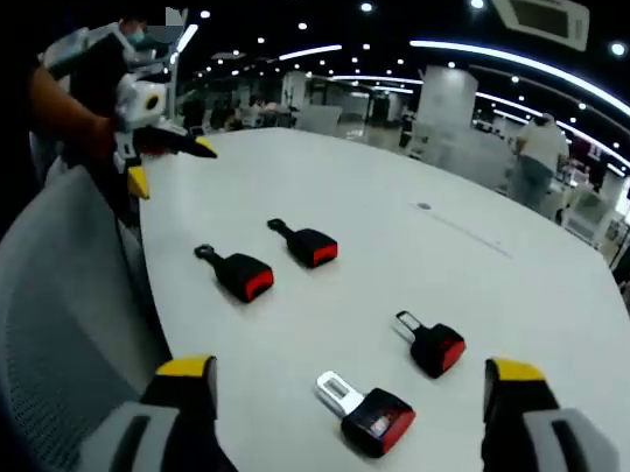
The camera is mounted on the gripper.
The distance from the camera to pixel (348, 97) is 5292 millimetres.
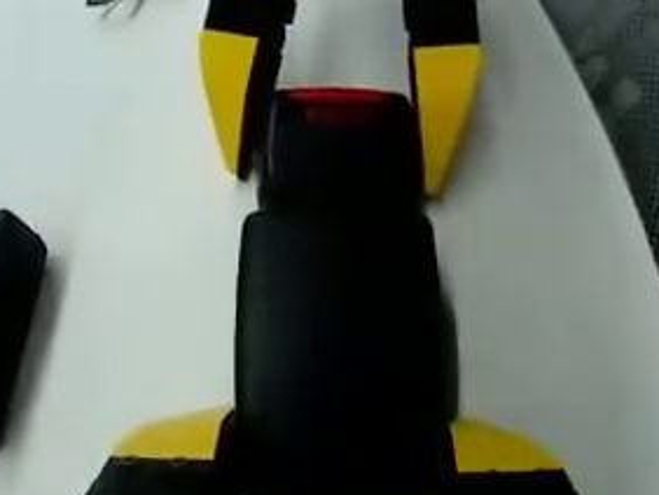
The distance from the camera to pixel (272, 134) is 148 millimetres.
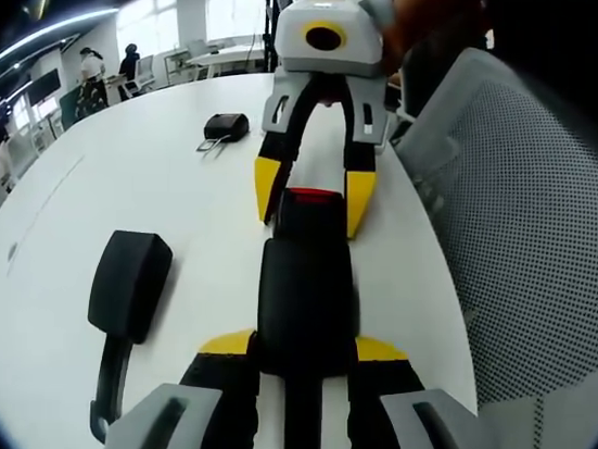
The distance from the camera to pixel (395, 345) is 117 millimetres.
